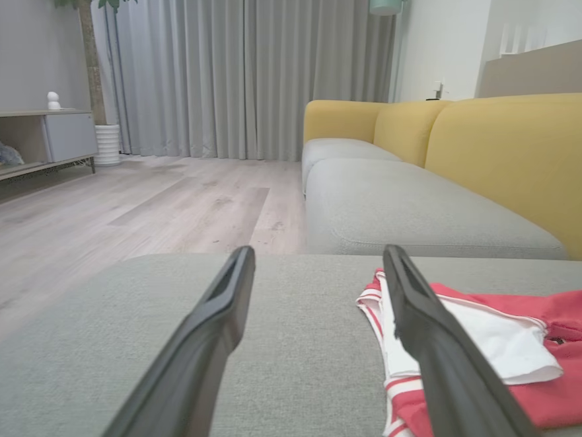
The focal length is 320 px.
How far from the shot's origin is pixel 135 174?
9.122 ft

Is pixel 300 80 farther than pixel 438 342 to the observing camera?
Yes

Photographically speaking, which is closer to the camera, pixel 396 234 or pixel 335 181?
pixel 396 234

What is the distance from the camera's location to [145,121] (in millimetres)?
3668

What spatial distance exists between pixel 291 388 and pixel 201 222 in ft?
5.069

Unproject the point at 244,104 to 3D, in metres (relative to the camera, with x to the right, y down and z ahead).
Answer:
(-0.504, -1.236, 3.605)

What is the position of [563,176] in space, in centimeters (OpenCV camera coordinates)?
(66.9, -10.6, 72.8)

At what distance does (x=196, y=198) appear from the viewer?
2.158 m

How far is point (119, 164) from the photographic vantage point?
320.9 centimetres

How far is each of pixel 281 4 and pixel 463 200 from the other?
128.60 inches

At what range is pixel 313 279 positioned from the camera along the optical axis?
404 mm

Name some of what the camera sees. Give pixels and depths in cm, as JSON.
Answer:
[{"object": "yellow-backed sofa", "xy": [557, 153], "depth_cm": 75.7}]

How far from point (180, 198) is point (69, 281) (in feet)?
3.551

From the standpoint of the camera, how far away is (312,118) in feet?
9.333

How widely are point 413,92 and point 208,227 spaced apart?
6.959 feet

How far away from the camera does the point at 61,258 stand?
1.286 m

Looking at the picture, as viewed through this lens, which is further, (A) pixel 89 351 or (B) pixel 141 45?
(B) pixel 141 45

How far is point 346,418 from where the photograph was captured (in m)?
0.216
